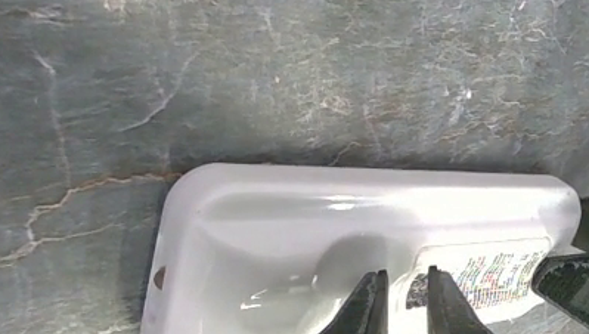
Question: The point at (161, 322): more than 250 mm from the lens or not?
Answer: no

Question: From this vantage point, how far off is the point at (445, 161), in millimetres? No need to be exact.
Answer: 173 mm, roughly.

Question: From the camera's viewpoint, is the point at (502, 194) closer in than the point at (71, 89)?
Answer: no

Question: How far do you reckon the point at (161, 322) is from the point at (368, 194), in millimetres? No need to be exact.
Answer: Estimated: 51 mm.

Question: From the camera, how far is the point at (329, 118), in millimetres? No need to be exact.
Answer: Close to 147 mm.

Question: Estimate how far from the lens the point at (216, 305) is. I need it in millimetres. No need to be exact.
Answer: Approximately 132 mm.

